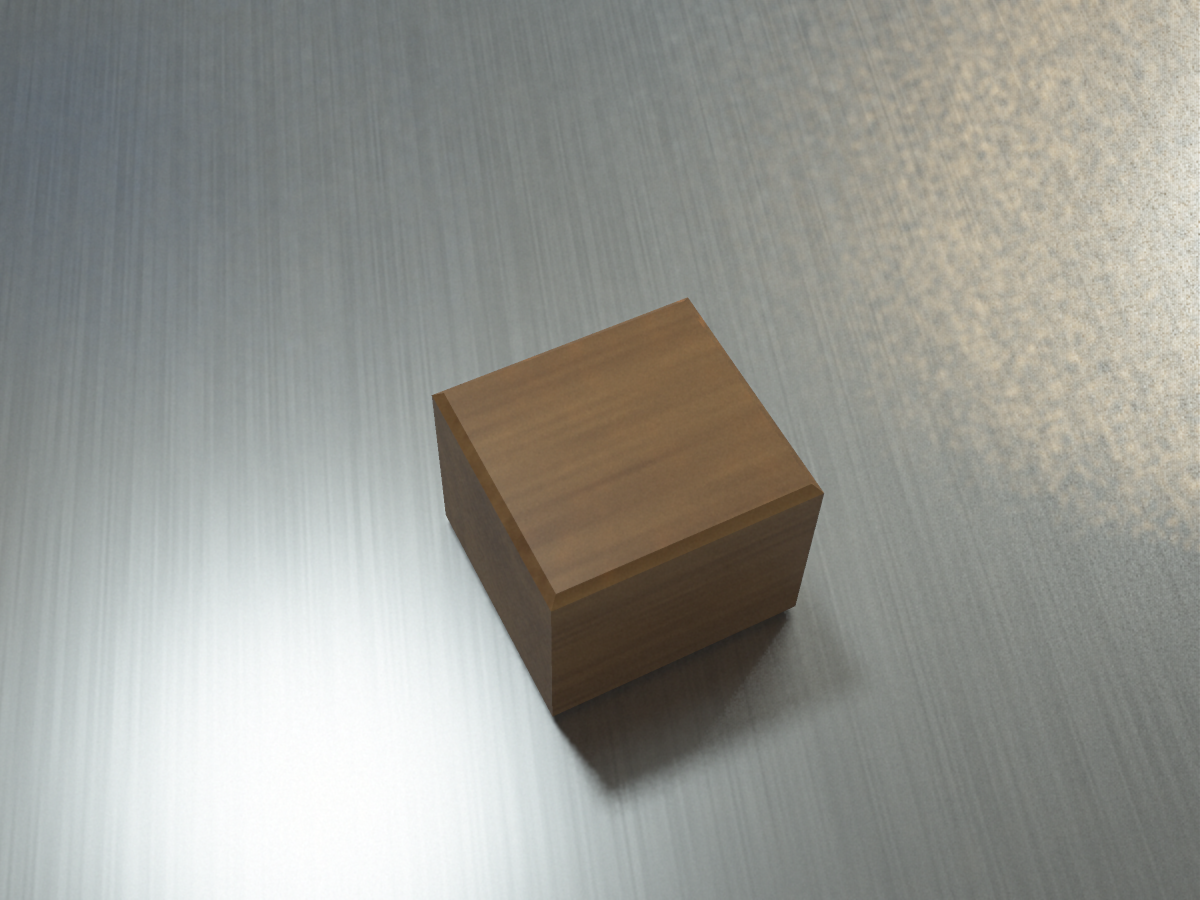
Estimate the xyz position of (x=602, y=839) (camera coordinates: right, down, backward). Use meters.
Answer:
(0.000, 0.053, -0.212)

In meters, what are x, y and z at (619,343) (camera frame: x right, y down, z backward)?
(0.003, -0.015, -0.218)

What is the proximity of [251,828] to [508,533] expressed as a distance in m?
0.055

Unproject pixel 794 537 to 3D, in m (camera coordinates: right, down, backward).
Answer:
(0.027, 0.012, -0.212)

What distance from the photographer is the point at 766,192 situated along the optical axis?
0.282 metres

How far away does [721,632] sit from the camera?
226 millimetres

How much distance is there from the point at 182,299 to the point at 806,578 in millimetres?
116

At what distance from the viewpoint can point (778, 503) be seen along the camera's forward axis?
20.4cm

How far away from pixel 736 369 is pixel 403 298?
74mm

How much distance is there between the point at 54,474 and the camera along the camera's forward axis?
0.800 feet

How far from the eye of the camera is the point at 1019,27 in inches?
12.17

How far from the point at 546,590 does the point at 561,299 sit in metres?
0.083

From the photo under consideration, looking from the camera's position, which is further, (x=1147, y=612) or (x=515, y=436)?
(x=1147, y=612)

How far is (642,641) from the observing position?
0.706 ft

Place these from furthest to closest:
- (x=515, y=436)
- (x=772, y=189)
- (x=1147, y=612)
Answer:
1. (x=772, y=189)
2. (x=1147, y=612)
3. (x=515, y=436)

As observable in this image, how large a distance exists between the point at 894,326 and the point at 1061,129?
61 mm

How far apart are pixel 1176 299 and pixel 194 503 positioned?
170 mm

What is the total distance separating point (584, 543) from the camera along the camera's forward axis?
19.9 cm

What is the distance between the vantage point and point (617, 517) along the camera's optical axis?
20.1 centimetres

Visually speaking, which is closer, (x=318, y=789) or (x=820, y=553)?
(x=318, y=789)

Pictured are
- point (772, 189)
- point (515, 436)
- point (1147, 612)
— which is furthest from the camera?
point (772, 189)

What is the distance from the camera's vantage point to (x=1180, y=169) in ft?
0.943
